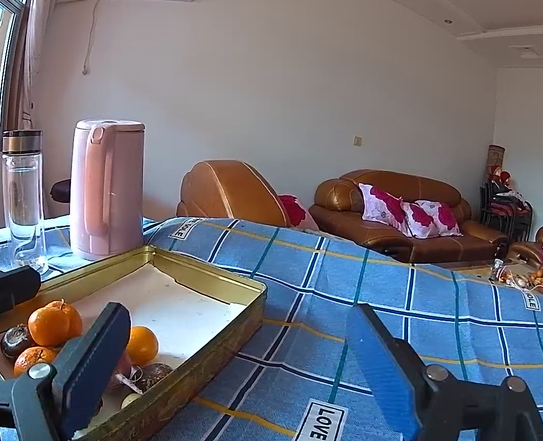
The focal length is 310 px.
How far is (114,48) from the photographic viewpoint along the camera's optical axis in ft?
6.609

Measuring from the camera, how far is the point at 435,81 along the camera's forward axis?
3065 mm

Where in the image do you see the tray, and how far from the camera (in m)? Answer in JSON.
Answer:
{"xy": [182, 262], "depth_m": 0.415}

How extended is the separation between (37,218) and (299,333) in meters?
0.396

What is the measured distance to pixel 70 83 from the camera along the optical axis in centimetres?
197.1

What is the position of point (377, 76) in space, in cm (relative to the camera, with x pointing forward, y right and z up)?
(281.9, 111.2, 145.5)

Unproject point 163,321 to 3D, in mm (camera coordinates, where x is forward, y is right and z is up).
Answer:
(330, -122, -118)

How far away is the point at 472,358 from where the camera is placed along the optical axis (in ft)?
1.006

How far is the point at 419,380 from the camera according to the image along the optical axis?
0.077 meters

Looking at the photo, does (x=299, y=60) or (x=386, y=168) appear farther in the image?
(x=386, y=168)

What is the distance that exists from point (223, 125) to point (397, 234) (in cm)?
164.2

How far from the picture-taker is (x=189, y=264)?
1.351ft

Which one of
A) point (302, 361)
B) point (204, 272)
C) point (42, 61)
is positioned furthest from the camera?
point (42, 61)

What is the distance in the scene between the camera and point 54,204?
2056 mm

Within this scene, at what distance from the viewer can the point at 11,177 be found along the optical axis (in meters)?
0.319

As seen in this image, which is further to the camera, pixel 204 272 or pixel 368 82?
pixel 368 82

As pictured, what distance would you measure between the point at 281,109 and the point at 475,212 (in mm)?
3064

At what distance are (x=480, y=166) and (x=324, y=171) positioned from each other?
2603 mm
